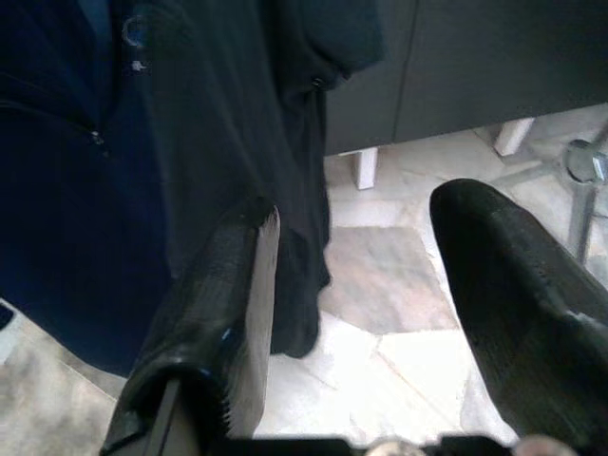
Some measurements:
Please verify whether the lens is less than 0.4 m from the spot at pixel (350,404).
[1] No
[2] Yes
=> 1
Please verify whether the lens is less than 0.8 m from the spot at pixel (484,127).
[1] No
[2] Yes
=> 1
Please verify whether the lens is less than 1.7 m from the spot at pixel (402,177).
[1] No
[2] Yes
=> 2
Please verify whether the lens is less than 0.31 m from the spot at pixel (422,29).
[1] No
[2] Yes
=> 1
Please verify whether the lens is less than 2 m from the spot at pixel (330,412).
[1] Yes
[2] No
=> 1
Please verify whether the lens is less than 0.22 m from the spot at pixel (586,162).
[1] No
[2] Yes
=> 1
